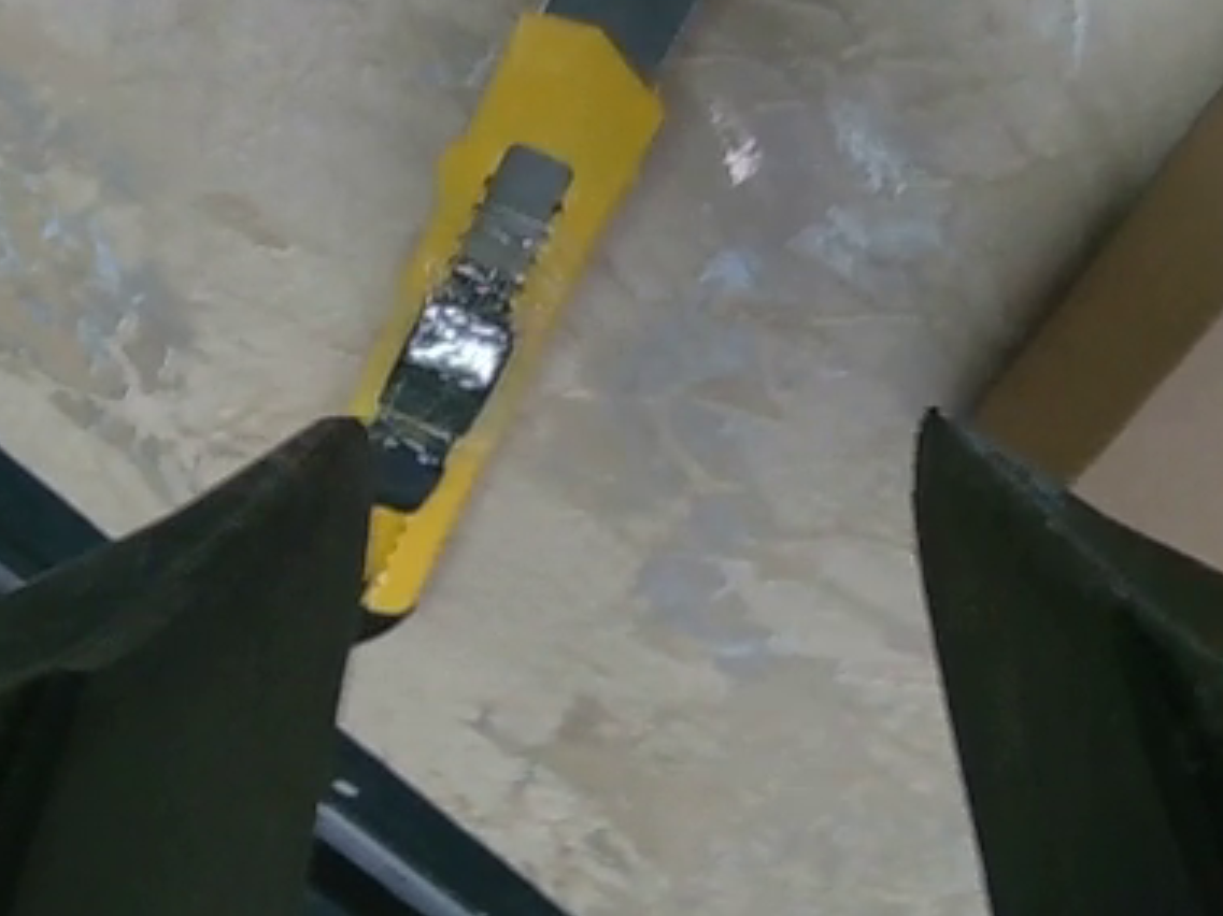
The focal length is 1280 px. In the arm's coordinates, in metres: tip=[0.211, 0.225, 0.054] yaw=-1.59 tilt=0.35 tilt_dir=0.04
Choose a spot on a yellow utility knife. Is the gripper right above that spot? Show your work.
Yellow utility knife: at (543, 166)
Where the gripper would land: (649, 258)
Gap right in the picture ~ -0.013 m
Gap up in the picture ~ 0.020 m
Picture right, in the arm's axes = (cos(yaw), sin(yaw)) = (cos(-1.59), sin(-1.59)) = (-0.019, -1.000)
Picture up, in the arm's axes = (-sin(yaw), cos(yaw)) = (1.000, -0.019)
Move = gap right * picture right + gap up * picture up = -0.013 * (-0.019, -1.000) + 0.020 * (1.000, -0.019) = (0.020, 0.013) m
New position = tip + move = (0.211, 0.225) + (0.020, 0.013) = (0.231, 0.238) m
Distance to move = sqrt(0.020**2 + 0.013**2) = 0.024 m
Lined up (within 0.02 m)? 0.024 >= 0.02, so no
